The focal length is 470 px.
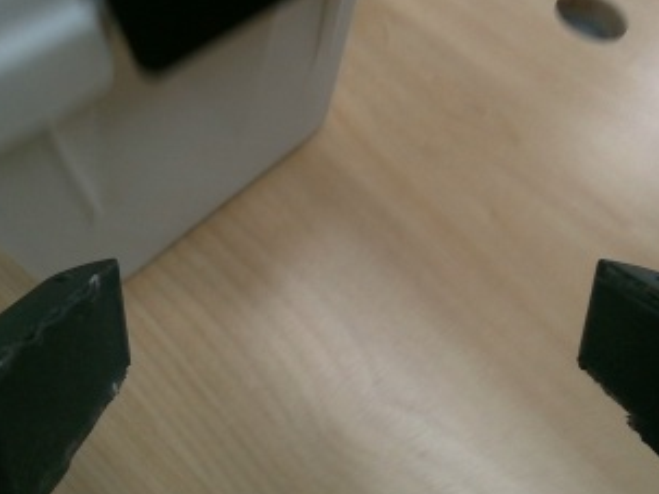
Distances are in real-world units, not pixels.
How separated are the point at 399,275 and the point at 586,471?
0.366ft

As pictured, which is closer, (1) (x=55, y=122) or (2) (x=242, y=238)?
(1) (x=55, y=122)

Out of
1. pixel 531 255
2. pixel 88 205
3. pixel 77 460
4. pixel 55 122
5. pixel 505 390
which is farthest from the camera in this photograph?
pixel 531 255

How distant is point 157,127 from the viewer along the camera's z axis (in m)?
0.150

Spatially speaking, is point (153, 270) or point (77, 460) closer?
point (77, 460)

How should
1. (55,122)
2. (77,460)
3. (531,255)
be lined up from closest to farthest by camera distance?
(55,122), (77,460), (531,255)

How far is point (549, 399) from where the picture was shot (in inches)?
8.26

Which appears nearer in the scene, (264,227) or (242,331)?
(242,331)

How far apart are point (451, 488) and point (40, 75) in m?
0.195

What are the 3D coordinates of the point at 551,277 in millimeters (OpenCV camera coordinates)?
(108, 15, 235)

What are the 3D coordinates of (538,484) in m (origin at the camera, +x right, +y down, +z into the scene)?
(0.085, 0.096, 0.194)

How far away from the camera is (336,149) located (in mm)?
251

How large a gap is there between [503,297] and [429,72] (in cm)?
14.0

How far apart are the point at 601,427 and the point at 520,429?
3.7 centimetres

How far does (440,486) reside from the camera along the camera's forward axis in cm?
18.9

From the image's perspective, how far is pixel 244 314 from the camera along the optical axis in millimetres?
207

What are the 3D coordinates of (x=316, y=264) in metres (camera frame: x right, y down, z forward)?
(-0.006, 0.008, 0.222)

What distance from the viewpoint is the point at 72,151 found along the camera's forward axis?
130 mm

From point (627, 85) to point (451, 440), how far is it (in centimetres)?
24.6

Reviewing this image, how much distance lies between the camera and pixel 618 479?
7.85 inches

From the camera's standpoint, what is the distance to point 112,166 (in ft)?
0.481

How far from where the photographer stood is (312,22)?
0.173 m

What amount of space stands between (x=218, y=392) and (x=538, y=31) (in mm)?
293
